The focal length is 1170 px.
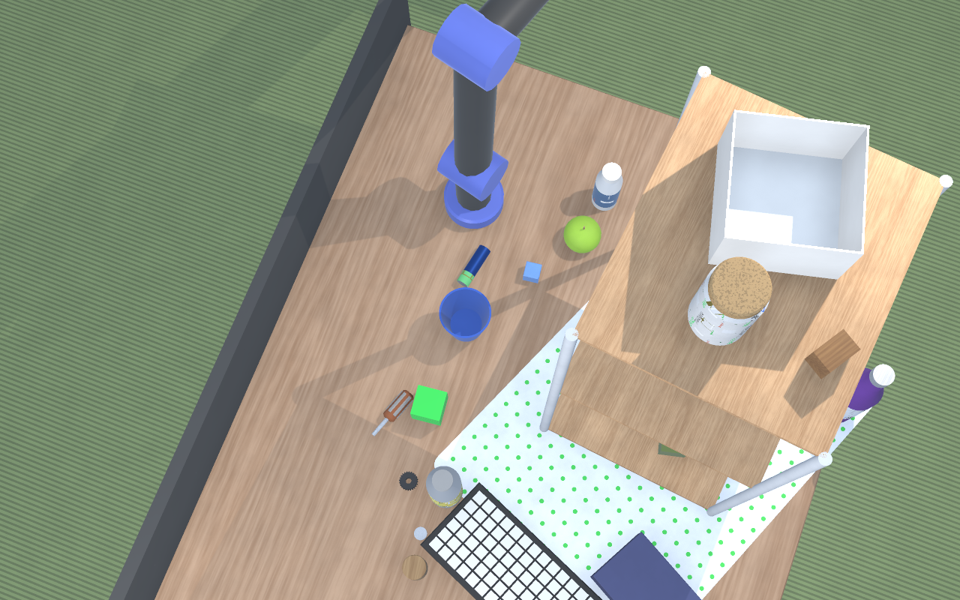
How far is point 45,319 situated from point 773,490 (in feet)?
5.202

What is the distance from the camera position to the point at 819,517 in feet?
7.888

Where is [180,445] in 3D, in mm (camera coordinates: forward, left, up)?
(1673, 428, -208)

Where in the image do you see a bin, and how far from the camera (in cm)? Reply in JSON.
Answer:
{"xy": [790, 193], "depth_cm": 125.7}

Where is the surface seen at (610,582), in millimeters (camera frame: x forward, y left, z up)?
(1718, -192, -414)

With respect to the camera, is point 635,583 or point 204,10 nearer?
point 635,583

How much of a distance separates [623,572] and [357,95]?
842mm

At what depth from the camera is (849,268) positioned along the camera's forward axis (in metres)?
1.238

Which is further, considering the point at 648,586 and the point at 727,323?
the point at 648,586

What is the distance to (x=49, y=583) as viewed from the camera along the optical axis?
2380 millimetres

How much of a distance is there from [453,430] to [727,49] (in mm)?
1304

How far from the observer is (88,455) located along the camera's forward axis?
2.447m

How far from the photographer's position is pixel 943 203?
8.464 ft

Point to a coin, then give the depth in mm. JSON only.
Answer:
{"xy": [420, 533], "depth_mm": 1784}

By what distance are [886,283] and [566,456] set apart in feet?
2.301

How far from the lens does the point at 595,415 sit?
5.986 ft

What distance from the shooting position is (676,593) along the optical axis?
1.713m

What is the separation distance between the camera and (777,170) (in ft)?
4.147

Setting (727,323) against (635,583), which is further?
(635,583)
